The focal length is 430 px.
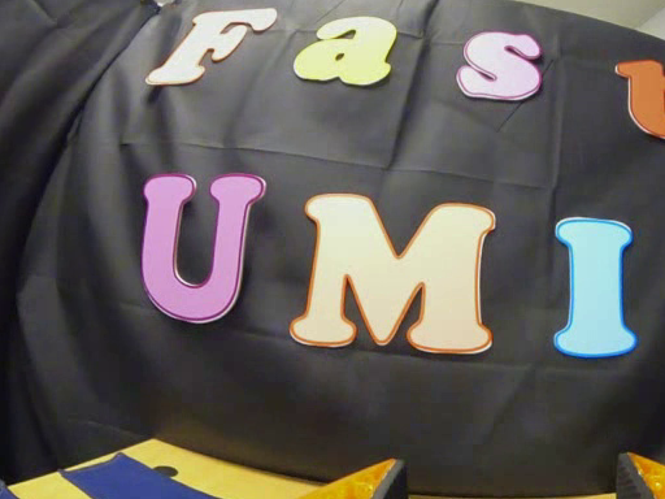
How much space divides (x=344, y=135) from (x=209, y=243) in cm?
35.6

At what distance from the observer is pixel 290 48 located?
3.081 feet

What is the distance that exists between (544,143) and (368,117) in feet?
1.236

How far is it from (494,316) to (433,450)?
1.005ft

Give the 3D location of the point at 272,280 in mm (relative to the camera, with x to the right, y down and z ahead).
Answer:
(-114, 60, 766)

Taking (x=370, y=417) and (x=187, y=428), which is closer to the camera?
(x=370, y=417)

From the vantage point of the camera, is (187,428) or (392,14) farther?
(392,14)

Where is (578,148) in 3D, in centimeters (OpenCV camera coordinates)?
(49.8, -25.7, 74.2)

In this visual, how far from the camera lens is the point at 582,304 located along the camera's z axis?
0.649 m

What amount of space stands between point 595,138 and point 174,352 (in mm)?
1024

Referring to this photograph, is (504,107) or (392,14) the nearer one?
(504,107)

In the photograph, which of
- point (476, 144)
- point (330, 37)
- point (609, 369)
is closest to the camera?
point (609, 369)

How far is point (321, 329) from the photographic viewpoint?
2.386ft

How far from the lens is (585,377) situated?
0.617 meters

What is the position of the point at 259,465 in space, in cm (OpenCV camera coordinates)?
(-20.4, 48.8, 76.8)

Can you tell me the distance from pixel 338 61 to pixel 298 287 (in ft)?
1.920

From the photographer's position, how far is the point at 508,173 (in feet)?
2.460

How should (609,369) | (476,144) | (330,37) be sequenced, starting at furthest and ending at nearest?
(330,37)
(476,144)
(609,369)

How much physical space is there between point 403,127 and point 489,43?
0.372 meters

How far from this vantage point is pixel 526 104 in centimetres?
79.2

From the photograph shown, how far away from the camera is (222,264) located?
2.580 feet

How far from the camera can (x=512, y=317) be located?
67.3cm

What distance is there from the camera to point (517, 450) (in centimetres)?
62.6
